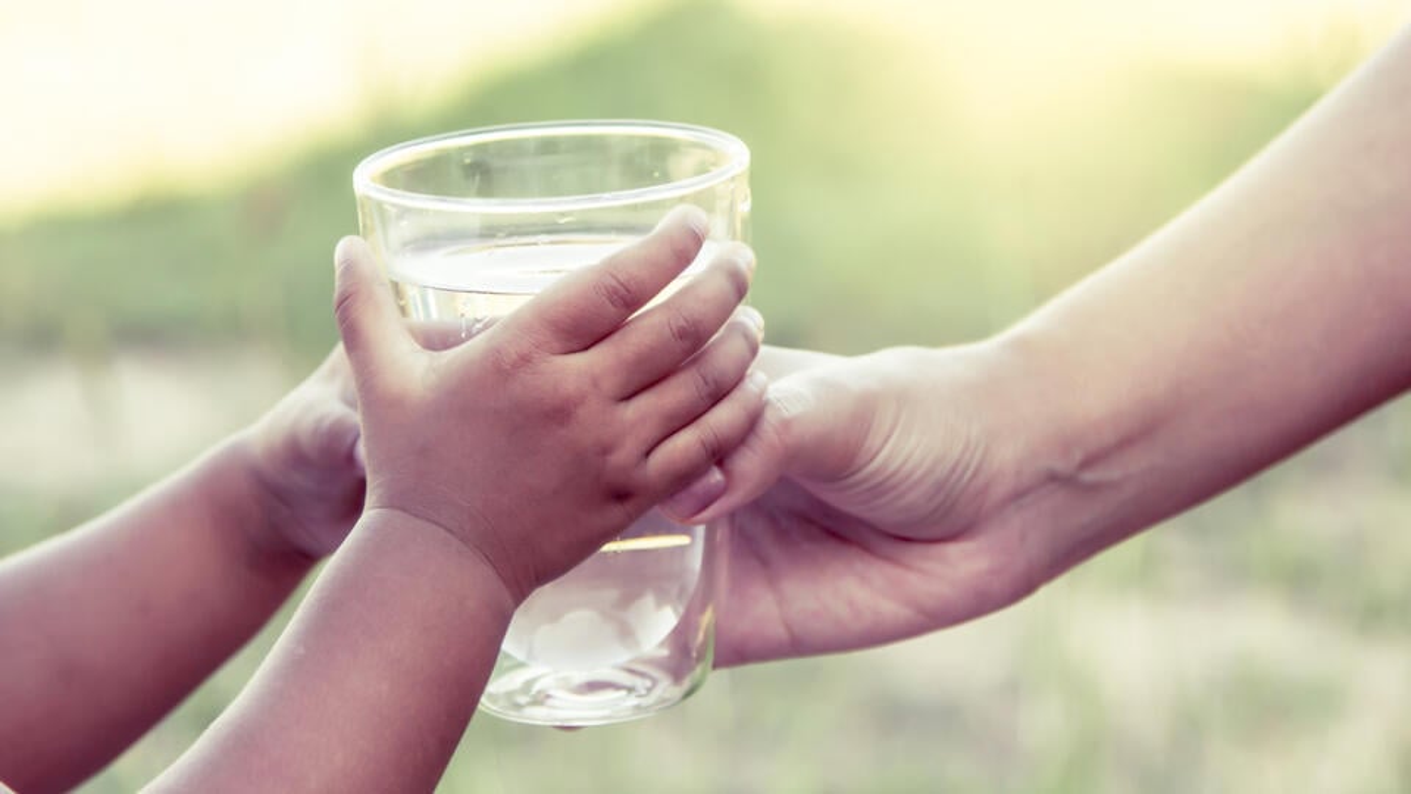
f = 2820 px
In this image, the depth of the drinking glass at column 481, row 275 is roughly 56.7 cm.
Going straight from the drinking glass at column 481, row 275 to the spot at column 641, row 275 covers 3.6 cm.
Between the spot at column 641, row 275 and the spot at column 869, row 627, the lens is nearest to the spot at column 641, row 275.
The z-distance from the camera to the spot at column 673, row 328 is 56.1 cm.
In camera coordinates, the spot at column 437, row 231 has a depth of 56.0 cm.
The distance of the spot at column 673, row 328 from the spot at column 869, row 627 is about 17.8 cm.
